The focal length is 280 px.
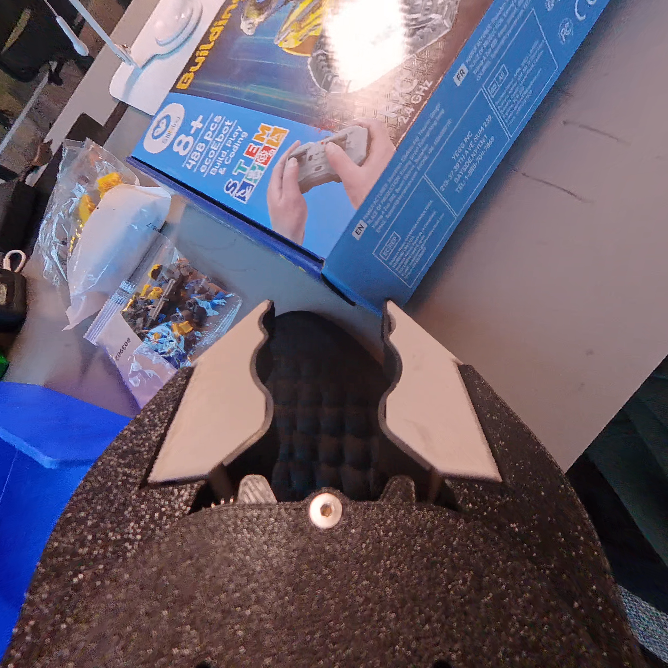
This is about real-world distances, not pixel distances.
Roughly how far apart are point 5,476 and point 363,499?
1.292 ft

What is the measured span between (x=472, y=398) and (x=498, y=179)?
0.526ft

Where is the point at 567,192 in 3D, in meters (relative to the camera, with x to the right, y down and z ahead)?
(0.132, -0.080, 0.159)

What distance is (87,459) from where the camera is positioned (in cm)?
13.2

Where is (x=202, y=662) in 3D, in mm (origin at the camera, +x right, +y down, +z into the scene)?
(-17, 43, 37)

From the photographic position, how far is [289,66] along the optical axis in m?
0.172

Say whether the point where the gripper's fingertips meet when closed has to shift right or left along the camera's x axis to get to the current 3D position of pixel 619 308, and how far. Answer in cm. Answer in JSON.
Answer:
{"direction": "right", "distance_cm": 14.2}

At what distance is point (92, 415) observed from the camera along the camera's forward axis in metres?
0.225

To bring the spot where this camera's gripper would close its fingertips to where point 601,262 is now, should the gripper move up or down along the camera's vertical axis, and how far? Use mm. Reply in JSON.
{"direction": "up", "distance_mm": 23}

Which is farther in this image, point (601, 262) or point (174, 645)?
point (601, 262)

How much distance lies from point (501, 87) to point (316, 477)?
0.223 metres

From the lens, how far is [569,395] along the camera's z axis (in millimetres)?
140

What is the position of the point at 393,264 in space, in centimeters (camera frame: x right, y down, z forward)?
(3.1, -3.6, 14.6)

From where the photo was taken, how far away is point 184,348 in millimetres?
234

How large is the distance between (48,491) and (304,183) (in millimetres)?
366

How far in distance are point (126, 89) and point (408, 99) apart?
0.449m

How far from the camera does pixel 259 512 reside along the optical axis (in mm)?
52

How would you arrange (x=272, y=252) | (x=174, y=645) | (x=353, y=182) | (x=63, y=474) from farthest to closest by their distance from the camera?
(x=63, y=474) → (x=272, y=252) → (x=353, y=182) → (x=174, y=645)

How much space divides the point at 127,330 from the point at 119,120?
321 mm

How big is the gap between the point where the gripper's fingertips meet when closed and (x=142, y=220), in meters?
0.236

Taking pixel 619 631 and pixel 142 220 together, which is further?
pixel 142 220

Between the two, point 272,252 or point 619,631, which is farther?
point 272,252

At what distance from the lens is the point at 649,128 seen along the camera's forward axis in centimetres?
15.0

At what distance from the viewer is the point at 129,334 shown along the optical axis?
246 millimetres

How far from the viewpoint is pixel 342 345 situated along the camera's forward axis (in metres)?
0.174

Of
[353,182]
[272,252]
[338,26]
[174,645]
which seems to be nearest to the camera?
[174,645]

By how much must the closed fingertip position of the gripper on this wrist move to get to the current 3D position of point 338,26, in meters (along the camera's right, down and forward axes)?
(0.002, -0.162, 0.008)
